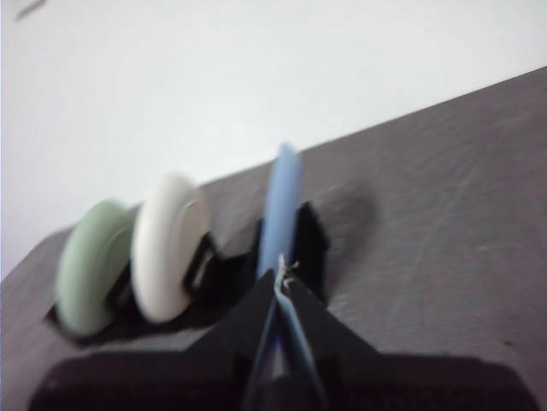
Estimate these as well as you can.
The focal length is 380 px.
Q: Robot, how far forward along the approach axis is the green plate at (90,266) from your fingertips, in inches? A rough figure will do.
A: Still 12 in.
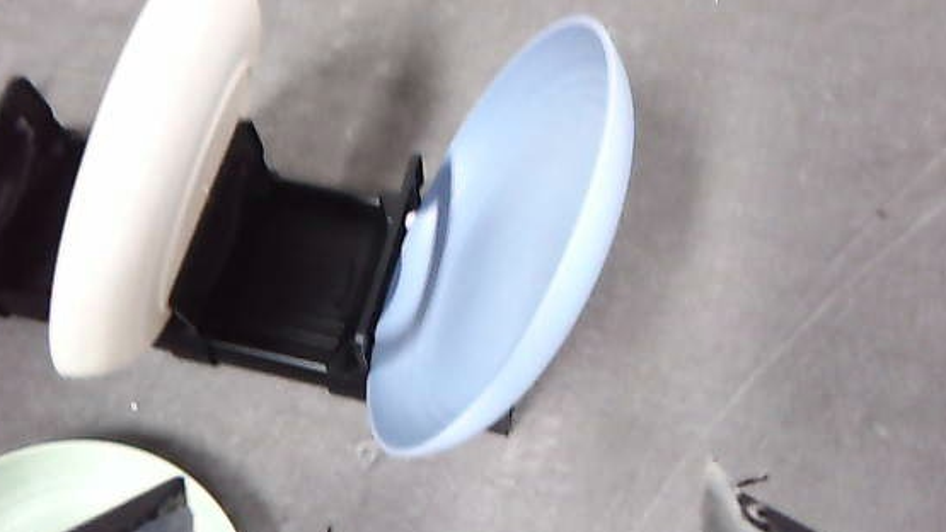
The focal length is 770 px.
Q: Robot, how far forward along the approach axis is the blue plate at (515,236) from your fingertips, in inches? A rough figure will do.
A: Still 9 in.
